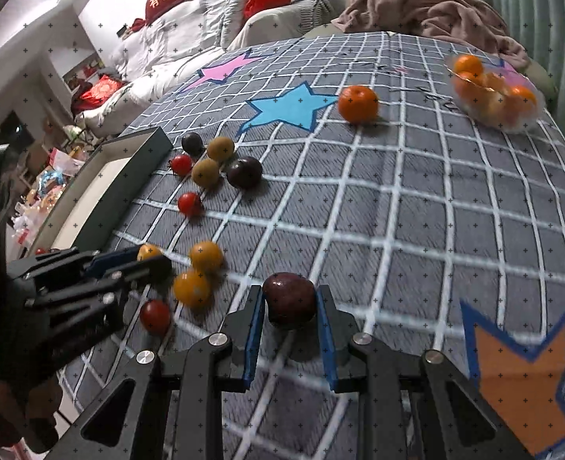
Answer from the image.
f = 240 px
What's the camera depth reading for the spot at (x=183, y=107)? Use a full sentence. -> The z-distance from the camera to the spot at (x=183, y=107) is 37.4 centimeters.
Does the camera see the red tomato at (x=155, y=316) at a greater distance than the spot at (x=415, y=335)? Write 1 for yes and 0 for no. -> 1
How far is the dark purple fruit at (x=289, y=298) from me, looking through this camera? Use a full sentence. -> Looking through the camera, the dark purple fruit at (x=289, y=298) is about 10.4 centimeters away.
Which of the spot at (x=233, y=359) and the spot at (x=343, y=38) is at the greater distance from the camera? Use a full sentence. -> Between the spot at (x=233, y=359) and the spot at (x=343, y=38), the greater distance from the camera belongs to the spot at (x=343, y=38).
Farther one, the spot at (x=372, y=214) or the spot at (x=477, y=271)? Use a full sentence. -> Ranking the spot at (x=372, y=214) and the spot at (x=477, y=271) by depth, the farther comes out as the spot at (x=372, y=214).
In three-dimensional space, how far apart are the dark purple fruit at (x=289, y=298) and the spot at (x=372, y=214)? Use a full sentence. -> distance from the dark purple fruit at (x=289, y=298) to the spot at (x=372, y=214) is roughly 8.1 centimeters
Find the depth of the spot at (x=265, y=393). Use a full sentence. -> The spot at (x=265, y=393) lies at roughly 10.6 centimeters from the camera.
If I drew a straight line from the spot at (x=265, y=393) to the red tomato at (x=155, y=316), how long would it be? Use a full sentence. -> The vector from the spot at (x=265, y=393) to the red tomato at (x=155, y=316) has a length of 8.2 centimeters.
